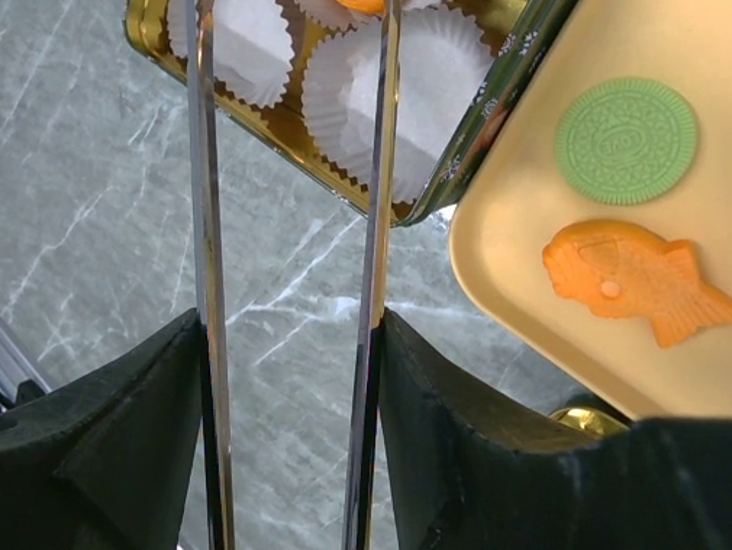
If one sentence says the yellow tray seen at 668,10 is not left of centre and another says the yellow tray seen at 668,10 is not right of centre, which sentence is wrong, the second or the first?
The second

If this photo were mirrored left to right, would the orange fish cookie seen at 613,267 end up on the right half?
No

Someone directly behind the camera, looking where it looks, wants to face the orange fish cookie. Should they turn right or left?
Right

